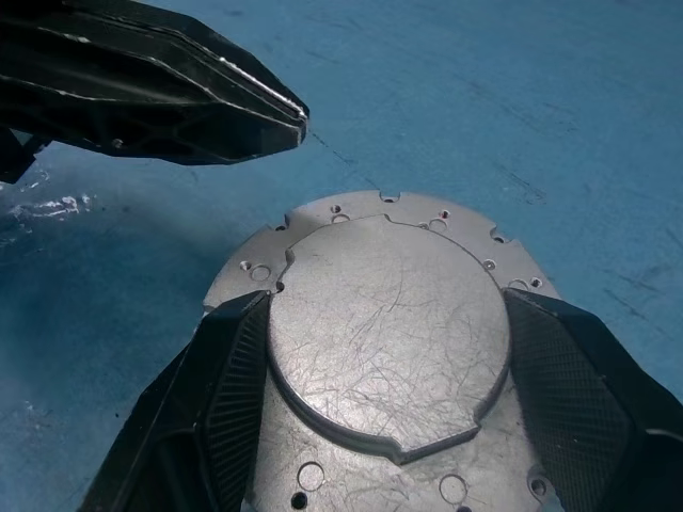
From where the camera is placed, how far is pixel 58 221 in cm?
16.1

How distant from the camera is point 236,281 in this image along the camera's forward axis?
4.30 inches

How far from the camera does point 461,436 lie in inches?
3.25

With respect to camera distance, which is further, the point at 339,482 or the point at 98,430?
the point at 98,430

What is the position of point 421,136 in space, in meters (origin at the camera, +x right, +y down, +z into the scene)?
(0.040, -0.057, 0.200)

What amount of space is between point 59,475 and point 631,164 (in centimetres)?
25.2

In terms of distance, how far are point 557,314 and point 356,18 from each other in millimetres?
235

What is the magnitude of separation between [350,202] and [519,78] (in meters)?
0.16

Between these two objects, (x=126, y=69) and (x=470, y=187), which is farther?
(x=470, y=187)

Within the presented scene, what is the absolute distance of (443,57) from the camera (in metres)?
0.24

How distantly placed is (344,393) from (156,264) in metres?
0.10

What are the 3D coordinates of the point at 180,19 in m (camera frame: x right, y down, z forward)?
(-0.032, -0.049, 0.086)

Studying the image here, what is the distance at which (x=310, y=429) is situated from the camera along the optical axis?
8.6cm

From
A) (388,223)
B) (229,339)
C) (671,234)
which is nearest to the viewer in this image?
(229,339)

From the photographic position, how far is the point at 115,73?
81 millimetres

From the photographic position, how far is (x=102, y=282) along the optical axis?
5.84 inches

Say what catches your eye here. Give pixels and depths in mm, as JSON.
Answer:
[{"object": "lid", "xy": [384, 332], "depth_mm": 95}]

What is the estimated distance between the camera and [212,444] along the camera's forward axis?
6.3 centimetres
